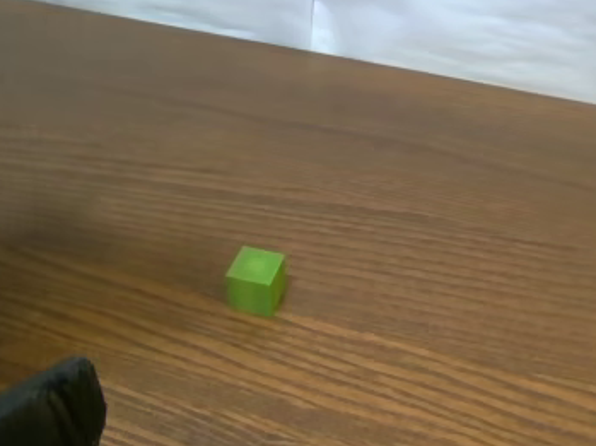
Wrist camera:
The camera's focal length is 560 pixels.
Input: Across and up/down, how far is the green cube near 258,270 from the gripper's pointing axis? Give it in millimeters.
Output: 68 millimeters left and 104 millimeters down
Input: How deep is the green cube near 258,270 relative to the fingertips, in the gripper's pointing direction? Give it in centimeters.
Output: 19.4 centimeters
